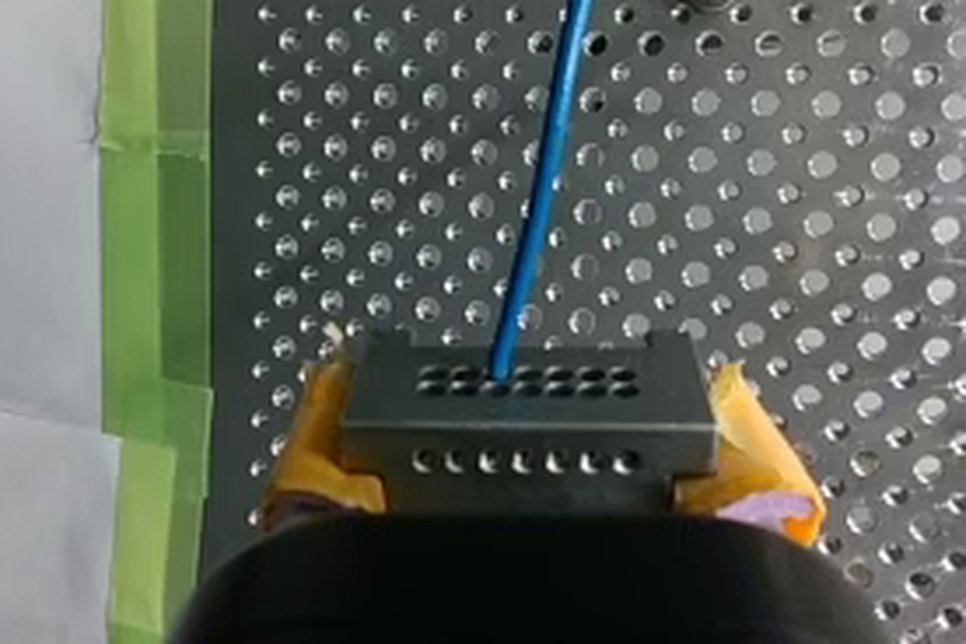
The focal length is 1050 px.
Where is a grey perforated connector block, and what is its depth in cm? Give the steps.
Position in the image: (572, 439)
Opposite edges: (344, 423), (712, 423)
Apparent size = 712 - 344 = 368 px
True size ≈ 3.9 cm
Distance = focal length × true size / apparent size = 1050 × 3.9 / 368 = 11.1 cm
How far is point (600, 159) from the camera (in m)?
0.377
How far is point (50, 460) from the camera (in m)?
0.453
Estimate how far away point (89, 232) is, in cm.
43.7
